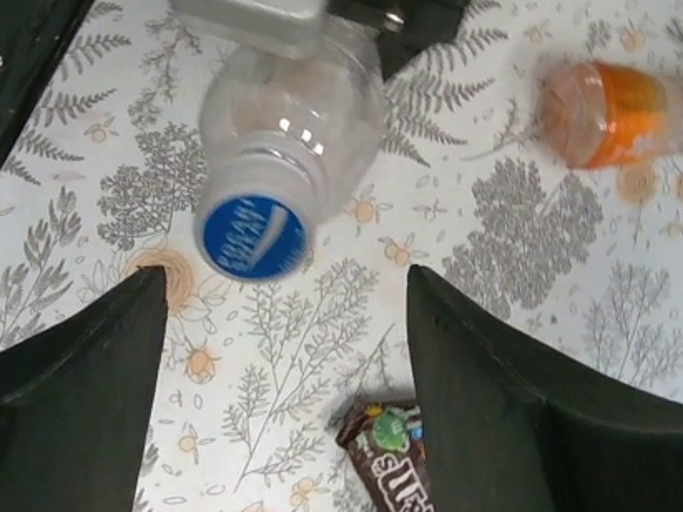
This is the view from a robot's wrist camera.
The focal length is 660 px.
Query: If the camera image were mistakenly flipped horizontally, would the purple candy pack appear to the left or right of the gripper?
Result: Left.
Query: A laser rangefinder at the camera fires one pulse that strikes both the purple candy pack and the bottle @ [293, 128]. Does the reflection off the purple candy pack come back later?
Result: Yes.
